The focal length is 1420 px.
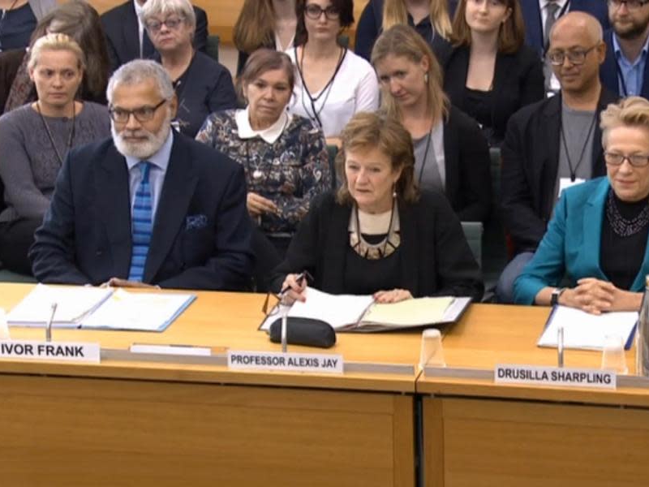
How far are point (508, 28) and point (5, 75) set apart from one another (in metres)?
2.15

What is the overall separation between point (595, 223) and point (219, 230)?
1199 mm

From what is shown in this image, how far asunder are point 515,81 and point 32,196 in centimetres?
194

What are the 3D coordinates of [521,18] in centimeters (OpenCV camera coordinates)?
(79, -90, 570)

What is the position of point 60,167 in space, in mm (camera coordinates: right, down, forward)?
(-1005, -289, 5438)

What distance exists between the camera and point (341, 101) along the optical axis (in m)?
5.79

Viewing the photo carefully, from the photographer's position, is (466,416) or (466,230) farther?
(466,230)

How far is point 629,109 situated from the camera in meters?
4.21

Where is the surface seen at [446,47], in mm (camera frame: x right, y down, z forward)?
(498, -799, 5796)

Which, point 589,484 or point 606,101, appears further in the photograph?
point 606,101

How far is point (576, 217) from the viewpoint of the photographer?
14.2ft

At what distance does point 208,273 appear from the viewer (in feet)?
14.8

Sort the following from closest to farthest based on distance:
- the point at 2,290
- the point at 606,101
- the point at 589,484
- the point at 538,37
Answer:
the point at 589,484, the point at 2,290, the point at 606,101, the point at 538,37

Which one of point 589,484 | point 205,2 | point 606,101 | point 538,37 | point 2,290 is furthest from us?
point 205,2

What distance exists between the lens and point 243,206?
15.2 feet

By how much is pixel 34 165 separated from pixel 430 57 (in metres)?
1.55

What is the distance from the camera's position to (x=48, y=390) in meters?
3.54

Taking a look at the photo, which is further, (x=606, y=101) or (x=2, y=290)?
(x=606, y=101)

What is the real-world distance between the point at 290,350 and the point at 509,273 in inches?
60.5

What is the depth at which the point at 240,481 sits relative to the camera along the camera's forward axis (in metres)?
3.47

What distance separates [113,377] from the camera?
3.49 m

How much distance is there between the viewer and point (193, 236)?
4.56 meters

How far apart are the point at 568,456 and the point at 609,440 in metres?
0.10
